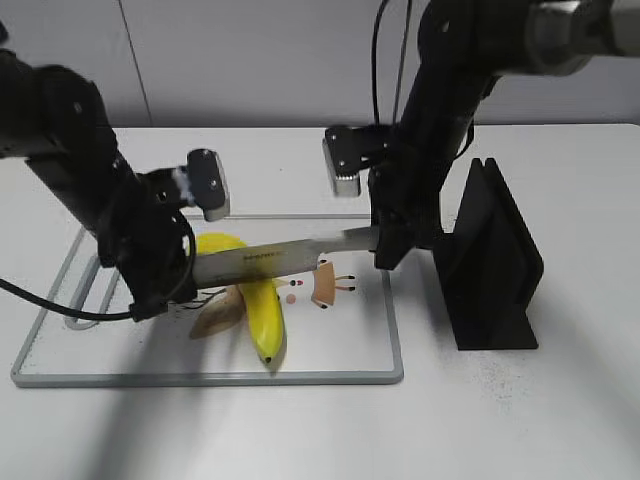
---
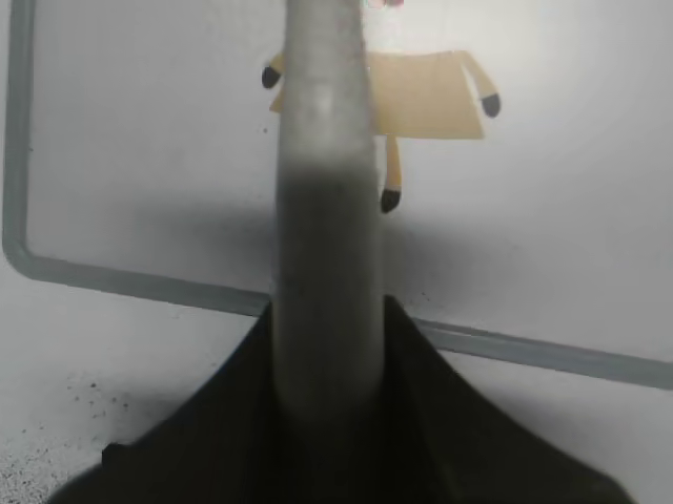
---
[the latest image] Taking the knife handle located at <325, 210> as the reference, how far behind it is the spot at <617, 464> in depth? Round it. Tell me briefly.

It's 8 cm farther away.

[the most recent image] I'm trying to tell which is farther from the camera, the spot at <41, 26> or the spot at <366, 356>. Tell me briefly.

the spot at <41, 26>

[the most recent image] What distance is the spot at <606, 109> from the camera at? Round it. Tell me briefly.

Looks like 14 cm.

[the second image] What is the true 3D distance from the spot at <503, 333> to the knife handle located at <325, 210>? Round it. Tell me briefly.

Somewhere around 10 cm.

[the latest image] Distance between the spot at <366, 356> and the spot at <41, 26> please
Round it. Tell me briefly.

Best guess: 15 cm.

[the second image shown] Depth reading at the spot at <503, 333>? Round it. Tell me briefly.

15 cm from the camera.

